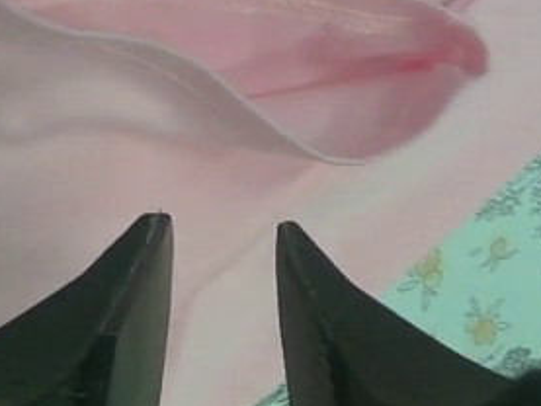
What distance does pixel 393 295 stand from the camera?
0.319m

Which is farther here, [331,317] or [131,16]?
[131,16]

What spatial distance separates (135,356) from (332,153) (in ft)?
0.576

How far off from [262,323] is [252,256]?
0.029m

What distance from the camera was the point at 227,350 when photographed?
0.918 feet

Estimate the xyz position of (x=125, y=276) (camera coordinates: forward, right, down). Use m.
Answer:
(0.108, -0.020, 0.010)

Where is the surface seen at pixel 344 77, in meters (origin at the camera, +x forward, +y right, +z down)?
(0.263, 0.025, -0.043)

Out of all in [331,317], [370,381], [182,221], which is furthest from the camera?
[182,221]

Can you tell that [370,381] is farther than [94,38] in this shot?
No

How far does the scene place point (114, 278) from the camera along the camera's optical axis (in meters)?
0.108

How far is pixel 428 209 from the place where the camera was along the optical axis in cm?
31.3

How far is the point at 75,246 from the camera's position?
0.231 m

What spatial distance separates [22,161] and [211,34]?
0.068m

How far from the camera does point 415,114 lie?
0.271 m

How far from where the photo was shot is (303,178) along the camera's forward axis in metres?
0.270

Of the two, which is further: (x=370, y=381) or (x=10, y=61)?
(x=10, y=61)

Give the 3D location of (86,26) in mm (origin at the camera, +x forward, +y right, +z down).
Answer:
(209, -51, -49)

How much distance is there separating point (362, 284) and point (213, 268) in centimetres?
7.0

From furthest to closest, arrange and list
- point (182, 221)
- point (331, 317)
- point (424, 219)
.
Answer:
point (424, 219) → point (182, 221) → point (331, 317)

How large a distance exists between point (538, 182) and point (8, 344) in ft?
0.990

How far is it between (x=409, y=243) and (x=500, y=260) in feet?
0.203

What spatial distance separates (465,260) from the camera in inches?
13.29

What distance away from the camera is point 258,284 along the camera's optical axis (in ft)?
0.908
